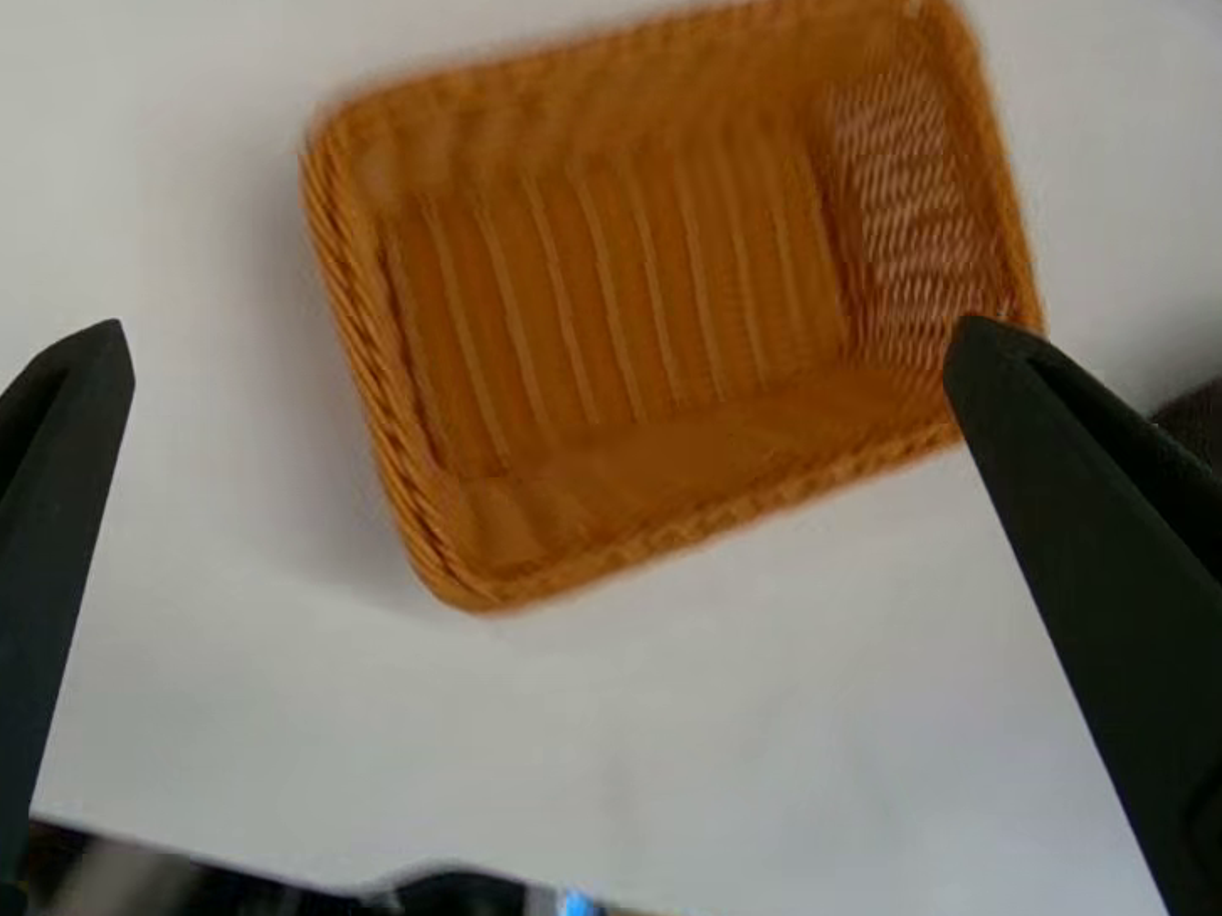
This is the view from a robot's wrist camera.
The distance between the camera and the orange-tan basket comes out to 0.49 m.
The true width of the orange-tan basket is 0.19 m.
